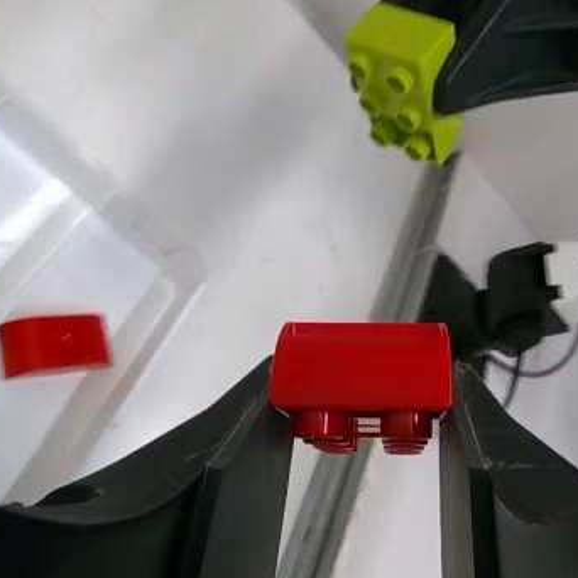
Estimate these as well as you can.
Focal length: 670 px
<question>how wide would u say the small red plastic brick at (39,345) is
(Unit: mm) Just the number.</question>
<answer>32</answer>
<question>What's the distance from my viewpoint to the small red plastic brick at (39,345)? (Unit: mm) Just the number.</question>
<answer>370</answer>
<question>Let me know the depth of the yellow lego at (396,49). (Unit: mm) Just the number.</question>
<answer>212</answer>
